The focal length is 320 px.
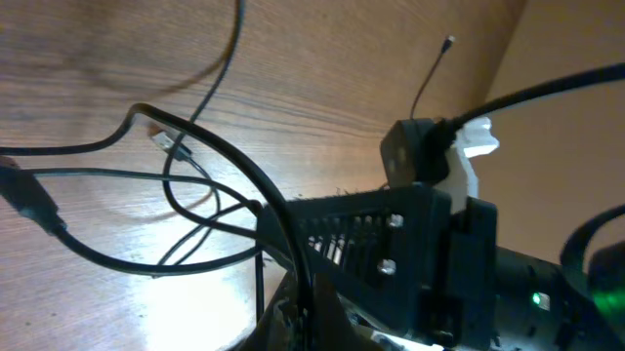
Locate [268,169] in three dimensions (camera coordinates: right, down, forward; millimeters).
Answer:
(-48, -8, 342)

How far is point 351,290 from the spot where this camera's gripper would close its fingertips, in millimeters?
46

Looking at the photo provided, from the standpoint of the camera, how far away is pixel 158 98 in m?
0.23

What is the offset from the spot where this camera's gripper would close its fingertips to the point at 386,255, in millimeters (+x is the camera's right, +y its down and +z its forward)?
(34, 2, 46)

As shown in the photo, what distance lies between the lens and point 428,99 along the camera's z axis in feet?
1.87

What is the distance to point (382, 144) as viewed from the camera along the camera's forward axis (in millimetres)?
227

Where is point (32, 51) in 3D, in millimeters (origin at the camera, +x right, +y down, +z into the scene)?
(-151, -67, 169)

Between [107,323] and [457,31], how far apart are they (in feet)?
2.08

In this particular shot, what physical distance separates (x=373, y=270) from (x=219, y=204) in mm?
208

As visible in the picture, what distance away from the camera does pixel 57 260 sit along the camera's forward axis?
0.22 metres

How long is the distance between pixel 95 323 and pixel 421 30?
1.692 ft

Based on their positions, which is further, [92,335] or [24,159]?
[92,335]

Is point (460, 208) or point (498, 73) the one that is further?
point (498, 73)

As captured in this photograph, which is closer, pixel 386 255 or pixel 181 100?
pixel 386 255

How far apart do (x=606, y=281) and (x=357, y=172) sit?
0.36 meters

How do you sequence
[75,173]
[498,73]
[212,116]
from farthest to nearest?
1. [498,73]
2. [212,116]
3. [75,173]

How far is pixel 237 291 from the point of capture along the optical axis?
1.285ft

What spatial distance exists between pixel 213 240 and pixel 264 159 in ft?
0.32

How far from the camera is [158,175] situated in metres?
0.25

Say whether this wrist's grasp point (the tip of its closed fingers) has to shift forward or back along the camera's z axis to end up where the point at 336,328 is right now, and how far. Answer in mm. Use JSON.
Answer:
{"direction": "back", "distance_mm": 33}

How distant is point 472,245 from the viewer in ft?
0.44

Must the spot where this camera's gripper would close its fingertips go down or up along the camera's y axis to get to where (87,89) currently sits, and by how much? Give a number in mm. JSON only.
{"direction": "up", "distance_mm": 88}

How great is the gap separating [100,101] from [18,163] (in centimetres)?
5.7

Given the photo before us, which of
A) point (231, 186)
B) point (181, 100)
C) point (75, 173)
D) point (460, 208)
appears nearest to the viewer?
point (460, 208)

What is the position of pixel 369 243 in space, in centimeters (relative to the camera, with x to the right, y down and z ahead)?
(2.6, 3.1, 14.8)

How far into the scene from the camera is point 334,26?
32.6cm

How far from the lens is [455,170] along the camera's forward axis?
0.18m
